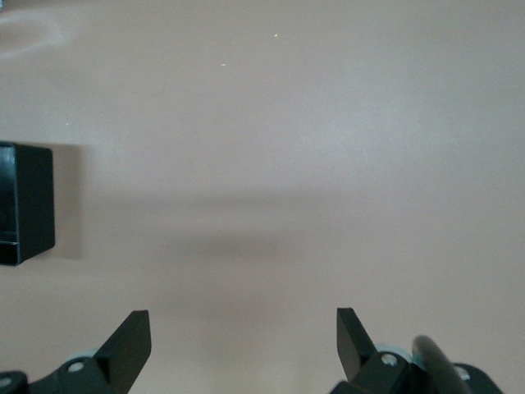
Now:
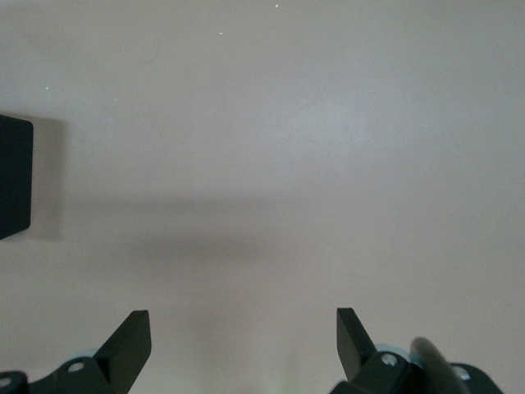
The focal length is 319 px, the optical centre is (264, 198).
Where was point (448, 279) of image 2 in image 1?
[462, 304]
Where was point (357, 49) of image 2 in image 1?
[357, 73]
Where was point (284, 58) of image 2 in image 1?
[284, 86]
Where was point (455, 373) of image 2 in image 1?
on the gripper
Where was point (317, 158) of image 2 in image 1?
[321, 182]
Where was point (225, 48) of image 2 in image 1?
[228, 79]
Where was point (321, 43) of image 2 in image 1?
[321, 69]
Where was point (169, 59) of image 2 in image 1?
[175, 92]
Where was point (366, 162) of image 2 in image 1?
[370, 186]
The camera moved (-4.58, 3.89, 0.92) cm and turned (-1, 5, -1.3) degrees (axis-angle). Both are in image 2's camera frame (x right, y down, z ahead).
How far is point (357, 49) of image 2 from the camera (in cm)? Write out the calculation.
Same point in image 1: (357, 73)
Lens distortion: small
With the camera's turn undone = (357, 73) rotated by (1, -5, 1.3) degrees = (331, 71)
Disparity in x = 331 - 357 = -26 px
Pixels from centre = 331 - 264 = 67 px
Depth = (focal length * move right - pixels from centre * move ahead) / disparity = (319 * (-4.58) - 67 * 0.92) / (-26) = (-1461.02 - 61.64) / (-26) = -1522.66 / (-26) = 58.6 cm
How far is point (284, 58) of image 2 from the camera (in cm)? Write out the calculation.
Same point in image 1: (284, 86)
Lens distortion: small
With the camera's turn undone = (284, 86) rotated by (1, -5, 1.3) degrees = (259, 80)
Disparity in x = 259 - 284 = -25 px
Pixels from centre = 259 - 264 = -5 px
Depth = (focal length * move right - pixels from centre * move ahead) / disparity = (319 * (-4.58) - (-5) * 0.92) / (-25) = (-1461.02 - (-4.6)) / (-25) = -1456.42 / (-25) = 58.3 cm
